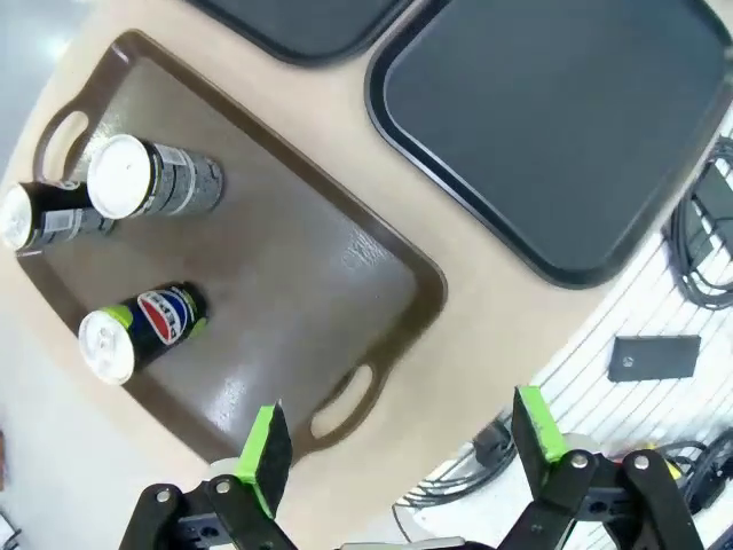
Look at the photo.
Q1. camera distance: the surface at column 309, row 367 less than the surface at column 259, row 444?
A1. No.

Q2. Say whether the brown tray at column 310, row 265 is located less than 20 centimetres from the camera that shot this.
A2. No.

Q3. The surface at column 93, row 445 further away than the surface at column 242, row 355?
A3. Yes.

Q4. Depth of the surface at column 187, row 250 from the viewer, in centimeters?
A4. 34.2 centimetres.

Q5. From the camera, how far is the surface at column 115, row 56, in centimeters?
A5. 29.2 centimetres.

